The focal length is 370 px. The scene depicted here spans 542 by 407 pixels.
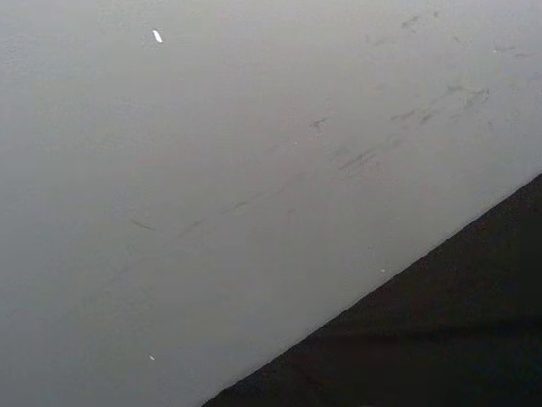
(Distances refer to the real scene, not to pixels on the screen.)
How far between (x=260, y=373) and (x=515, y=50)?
19.93 inches

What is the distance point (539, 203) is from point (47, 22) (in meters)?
0.477

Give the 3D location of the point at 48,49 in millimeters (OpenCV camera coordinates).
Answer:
(-188, -130, 313)

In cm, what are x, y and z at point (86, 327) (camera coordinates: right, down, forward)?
(-17.1, 11.4, 34.9)

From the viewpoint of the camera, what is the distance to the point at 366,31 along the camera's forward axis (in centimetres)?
40.4

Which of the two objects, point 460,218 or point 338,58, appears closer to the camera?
point 338,58

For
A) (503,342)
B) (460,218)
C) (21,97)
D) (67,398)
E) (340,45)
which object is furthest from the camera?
(460,218)

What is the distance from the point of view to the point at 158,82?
343mm

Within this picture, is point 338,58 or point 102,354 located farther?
point 338,58

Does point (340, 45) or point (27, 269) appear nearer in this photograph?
point (27, 269)

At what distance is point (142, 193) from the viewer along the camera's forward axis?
35.1 cm

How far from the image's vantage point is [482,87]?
463 millimetres

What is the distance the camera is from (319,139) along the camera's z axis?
1.315 feet

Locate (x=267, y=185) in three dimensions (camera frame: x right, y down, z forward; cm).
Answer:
(-0.4, -1.9, 38.8)

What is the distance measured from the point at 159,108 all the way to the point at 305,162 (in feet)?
0.516

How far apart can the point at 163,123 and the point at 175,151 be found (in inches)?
1.12

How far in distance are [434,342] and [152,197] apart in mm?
274

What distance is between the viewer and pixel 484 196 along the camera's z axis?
481 mm

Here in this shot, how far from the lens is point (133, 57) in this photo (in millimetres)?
334

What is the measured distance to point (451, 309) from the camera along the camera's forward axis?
30.9cm

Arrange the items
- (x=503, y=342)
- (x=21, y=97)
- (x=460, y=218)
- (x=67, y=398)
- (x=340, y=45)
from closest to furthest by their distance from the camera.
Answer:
(x=503, y=342)
(x=21, y=97)
(x=67, y=398)
(x=340, y=45)
(x=460, y=218)

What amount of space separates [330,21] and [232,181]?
20.0 cm

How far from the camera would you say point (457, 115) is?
455 mm
